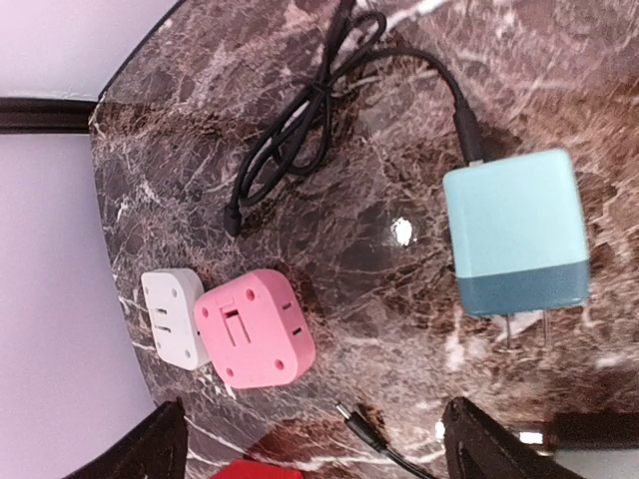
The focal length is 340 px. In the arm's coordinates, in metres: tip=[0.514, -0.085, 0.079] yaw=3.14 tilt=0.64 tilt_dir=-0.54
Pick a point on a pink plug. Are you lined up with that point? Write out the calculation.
Pink plug: at (252, 323)
Where the gripper would land, going straight down: (389, 353)
Gap right in the image ≈ -0.063 m
Gap up in the image ≈ 0.008 m
Image right, in the arm's axes = (cos(yaw), sin(yaw)) = (cos(3.14), sin(3.14)) = (-1.000, 0.002)
Image up, in the arm's axes = (-sin(yaw), cos(yaw)) = (-0.002, -1.000)
Move = gap right · image right + gap up · image up = -0.063 · (-1.000, 0.002) + 0.008 · (-0.002, -1.000) = (0.063, -0.008) m
Goal = tip + move = (0.514, -0.085) + (0.063, -0.008) = (0.577, -0.093) m
Distance to move = √(0.063² + (-0.008)²) = 0.064 m
Lined up (within 0.02 m)? 0.064 ≥ 0.02, so no
